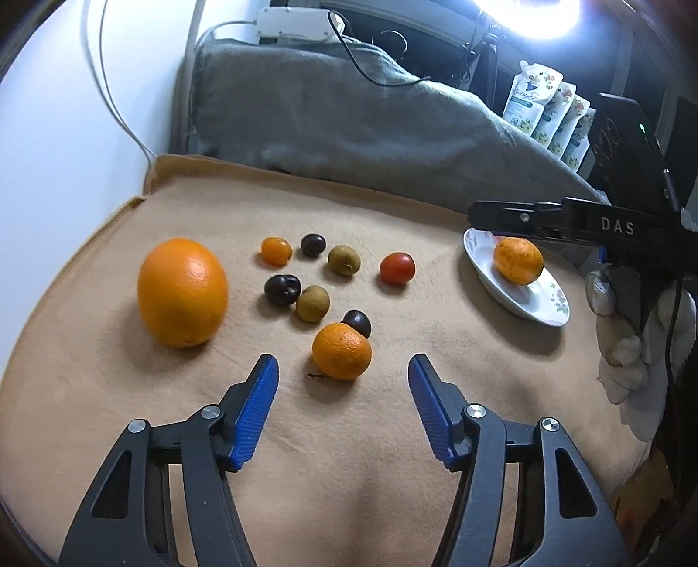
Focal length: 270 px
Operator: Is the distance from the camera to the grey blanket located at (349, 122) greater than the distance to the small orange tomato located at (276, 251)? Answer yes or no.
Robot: Yes
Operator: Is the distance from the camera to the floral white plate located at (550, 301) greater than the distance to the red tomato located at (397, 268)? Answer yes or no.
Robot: Yes
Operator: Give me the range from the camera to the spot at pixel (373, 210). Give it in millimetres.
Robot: 341mm from the camera.
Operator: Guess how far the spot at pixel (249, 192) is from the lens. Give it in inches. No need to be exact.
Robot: The camera is 12in from the spot at pixel (249, 192).
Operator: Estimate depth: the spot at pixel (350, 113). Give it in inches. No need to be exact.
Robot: I'd say 11in.
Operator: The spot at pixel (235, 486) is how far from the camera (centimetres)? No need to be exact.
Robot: Depth: 10cm.
